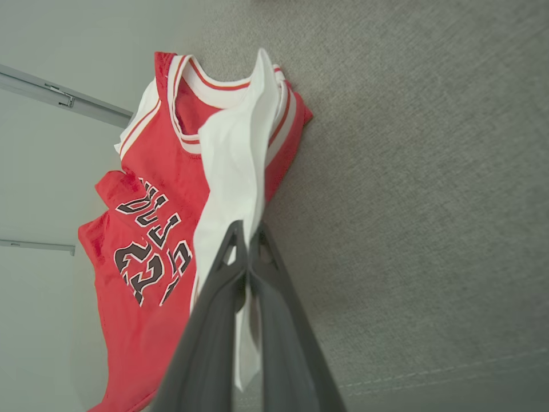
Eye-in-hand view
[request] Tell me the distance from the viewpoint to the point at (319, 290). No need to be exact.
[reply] Roughly 17 centimeters.
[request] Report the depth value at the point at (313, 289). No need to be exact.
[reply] Roughly 18 centimeters.
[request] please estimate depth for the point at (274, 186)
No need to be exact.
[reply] Roughly 18 centimeters.
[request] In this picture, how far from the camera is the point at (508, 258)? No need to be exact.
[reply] Roughly 12 centimeters.
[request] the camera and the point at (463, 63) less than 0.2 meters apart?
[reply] Yep.
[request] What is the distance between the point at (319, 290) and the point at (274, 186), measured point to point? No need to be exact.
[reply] Roughly 7 centimeters.
